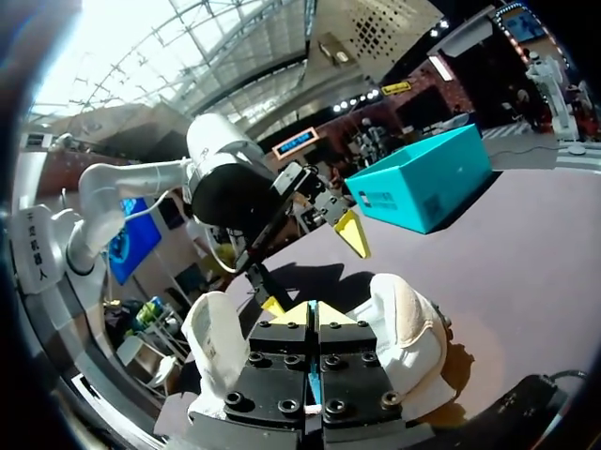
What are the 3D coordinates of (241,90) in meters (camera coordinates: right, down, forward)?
(-2.122, -4.147, 4.480)

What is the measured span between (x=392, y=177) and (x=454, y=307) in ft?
0.847

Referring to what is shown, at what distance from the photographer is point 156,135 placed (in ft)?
11.498

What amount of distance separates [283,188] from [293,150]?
22.462ft

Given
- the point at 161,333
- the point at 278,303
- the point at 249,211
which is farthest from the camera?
the point at 161,333

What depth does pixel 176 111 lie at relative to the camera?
349.4cm

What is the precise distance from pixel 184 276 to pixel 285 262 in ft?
7.832

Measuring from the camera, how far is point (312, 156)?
6307 mm

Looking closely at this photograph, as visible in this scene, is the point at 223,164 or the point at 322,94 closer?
the point at 223,164

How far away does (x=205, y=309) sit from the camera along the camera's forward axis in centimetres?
10.8

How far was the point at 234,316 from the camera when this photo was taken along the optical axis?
13.4 cm

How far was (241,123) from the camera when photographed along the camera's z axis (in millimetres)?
5652

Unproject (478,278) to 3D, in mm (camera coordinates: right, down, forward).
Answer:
(202, 59, 175)

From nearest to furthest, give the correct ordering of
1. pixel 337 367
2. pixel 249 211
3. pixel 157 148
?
pixel 337 367 < pixel 249 211 < pixel 157 148

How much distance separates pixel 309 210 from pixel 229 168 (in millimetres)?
2503

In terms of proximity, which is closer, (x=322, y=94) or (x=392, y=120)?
(x=392, y=120)

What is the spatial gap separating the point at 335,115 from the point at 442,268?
6.627 meters

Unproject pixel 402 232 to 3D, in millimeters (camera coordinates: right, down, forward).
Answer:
(197, 5, 411)

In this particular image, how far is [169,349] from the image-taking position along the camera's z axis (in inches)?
49.60

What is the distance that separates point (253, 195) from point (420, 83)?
6.643m

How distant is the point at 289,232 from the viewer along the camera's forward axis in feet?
8.864

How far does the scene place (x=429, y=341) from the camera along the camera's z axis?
84 mm

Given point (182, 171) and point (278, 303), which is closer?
point (278, 303)
